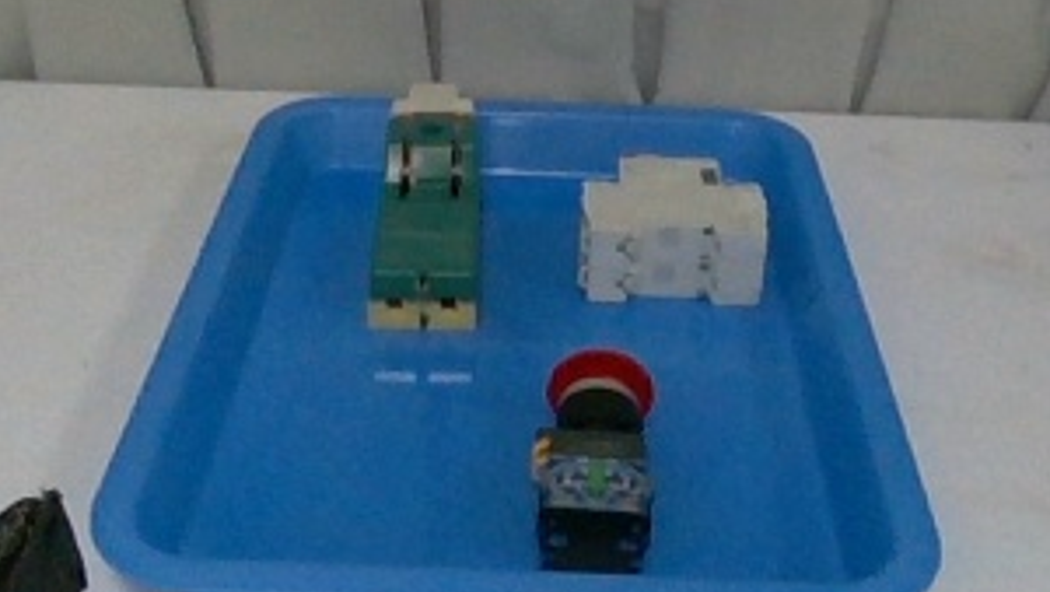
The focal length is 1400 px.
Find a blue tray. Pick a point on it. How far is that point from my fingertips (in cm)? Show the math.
Where the fingertips would meet: at (618, 511), depth ≈ 10.2 cm
Blue tray: at (292, 478), depth ≈ 48.9 cm
Ahead = object depth - fingertip depth = 48.9 - 10.2 = 38.7 cm
Right of the fingertips ≈ -8.0 cm
Down from the fingertips ≈ 7.0 cm
Total distance = √(ahead² + right² + down²) = √(38.7² + (-8.0)² + 7.0²) = 40.1 cm
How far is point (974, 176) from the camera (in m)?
0.691
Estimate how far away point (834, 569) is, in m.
0.452
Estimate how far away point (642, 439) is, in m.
0.462
